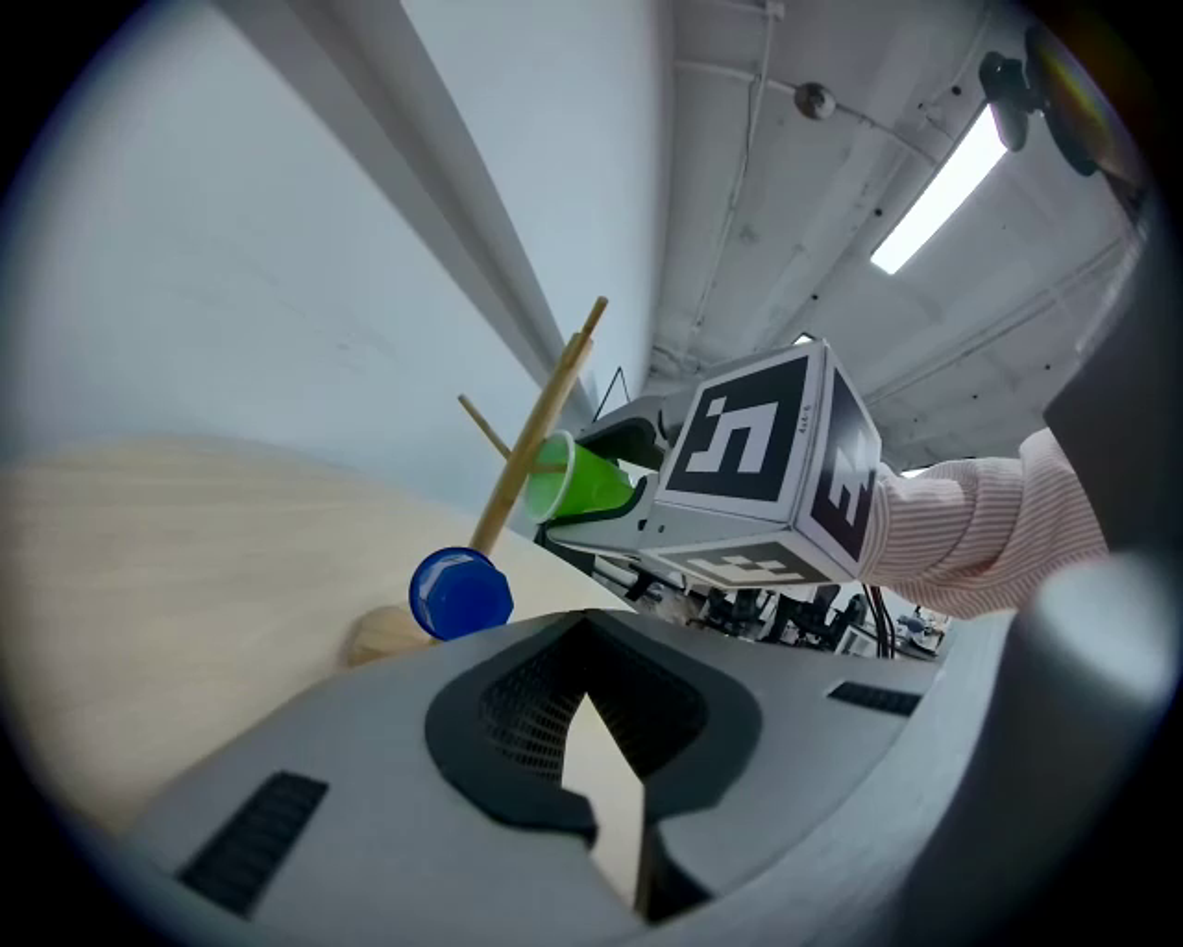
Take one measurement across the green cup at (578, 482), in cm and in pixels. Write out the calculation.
Physical size ≈ 5.5 cm
Edge pixels: (553, 519), (596, 457)
Size in the image = √((596 - 553)² + (519 - 457)²) = 75 px
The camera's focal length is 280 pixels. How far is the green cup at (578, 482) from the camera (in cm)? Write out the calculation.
Depth = focal length × physical size / size in the image = 280 × 5.5 / 75 = 20.5 cm
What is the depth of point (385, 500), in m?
0.516
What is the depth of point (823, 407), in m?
0.064
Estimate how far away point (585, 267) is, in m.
1.032
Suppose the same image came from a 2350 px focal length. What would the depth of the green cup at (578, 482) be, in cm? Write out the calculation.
Depth = focal length × physical size / size in the image = 2350 × 5.5 / 75 = 172.3 cm
